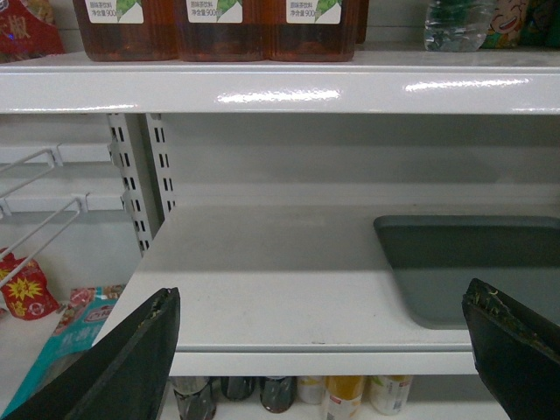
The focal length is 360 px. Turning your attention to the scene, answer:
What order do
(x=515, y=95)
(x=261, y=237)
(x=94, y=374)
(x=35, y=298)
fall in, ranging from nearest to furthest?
(x=94, y=374)
(x=515, y=95)
(x=261, y=237)
(x=35, y=298)

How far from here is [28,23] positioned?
0.452 m

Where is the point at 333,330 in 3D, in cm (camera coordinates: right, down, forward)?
(5.3, 13.2, 41.6)

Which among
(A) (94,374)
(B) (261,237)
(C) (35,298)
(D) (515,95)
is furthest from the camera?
(C) (35,298)

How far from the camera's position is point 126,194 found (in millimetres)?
659

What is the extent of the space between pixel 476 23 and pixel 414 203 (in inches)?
14.26

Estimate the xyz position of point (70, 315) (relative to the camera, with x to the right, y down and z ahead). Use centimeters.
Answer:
(-44.4, 19.9, 71.7)

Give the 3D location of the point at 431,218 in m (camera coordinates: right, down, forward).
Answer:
(0.253, 0.001, 0.629)

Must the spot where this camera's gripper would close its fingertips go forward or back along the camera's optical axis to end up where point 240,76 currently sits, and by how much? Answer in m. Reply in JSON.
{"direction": "forward", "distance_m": 0.144}

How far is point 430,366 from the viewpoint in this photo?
0.396m

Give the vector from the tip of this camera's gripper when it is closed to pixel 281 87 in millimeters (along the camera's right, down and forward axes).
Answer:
(-14, -113, 145)

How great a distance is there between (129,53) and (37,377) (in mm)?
587

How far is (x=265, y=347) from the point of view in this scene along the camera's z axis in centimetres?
39.8

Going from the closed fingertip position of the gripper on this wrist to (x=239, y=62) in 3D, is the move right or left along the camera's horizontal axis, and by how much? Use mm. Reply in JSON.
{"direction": "left", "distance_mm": 45}

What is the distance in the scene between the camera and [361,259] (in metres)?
0.536

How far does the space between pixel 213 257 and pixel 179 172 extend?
0.646 feet

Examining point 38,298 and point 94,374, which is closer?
point 94,374

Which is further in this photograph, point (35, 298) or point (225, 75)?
point (35, 298)

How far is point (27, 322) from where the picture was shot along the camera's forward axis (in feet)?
2.372

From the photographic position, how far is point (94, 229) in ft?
2.261

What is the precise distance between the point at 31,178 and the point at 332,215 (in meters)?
0.527

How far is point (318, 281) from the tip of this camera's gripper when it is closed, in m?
0.399

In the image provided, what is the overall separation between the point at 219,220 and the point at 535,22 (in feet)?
1.739

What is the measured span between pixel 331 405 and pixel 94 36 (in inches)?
22.57

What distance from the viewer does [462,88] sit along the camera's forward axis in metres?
0.240

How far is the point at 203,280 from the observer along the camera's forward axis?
497 mm

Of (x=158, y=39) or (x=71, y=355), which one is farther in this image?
(x=71, y=355)
